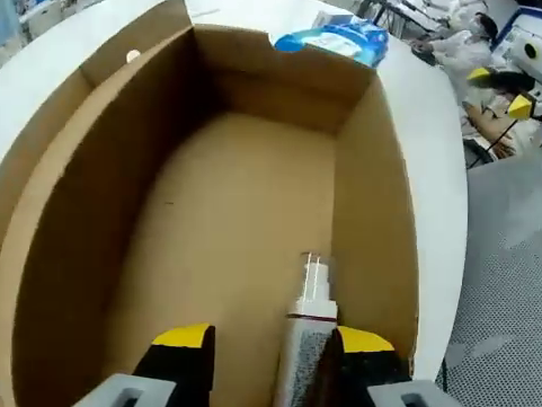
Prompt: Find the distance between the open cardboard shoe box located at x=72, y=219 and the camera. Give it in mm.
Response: Looks like 90 mm.

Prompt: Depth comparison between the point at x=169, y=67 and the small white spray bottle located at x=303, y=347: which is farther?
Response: The point at x=169, y=67, it's more distant.

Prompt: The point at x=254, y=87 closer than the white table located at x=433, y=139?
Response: yes

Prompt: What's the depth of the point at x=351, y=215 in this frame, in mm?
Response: The camera is 157 mm from the point at x=351, y=215.

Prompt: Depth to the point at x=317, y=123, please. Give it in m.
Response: The depth is 0.213 m.

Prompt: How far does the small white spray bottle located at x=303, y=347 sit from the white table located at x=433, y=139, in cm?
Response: Just about 34.3 cm.

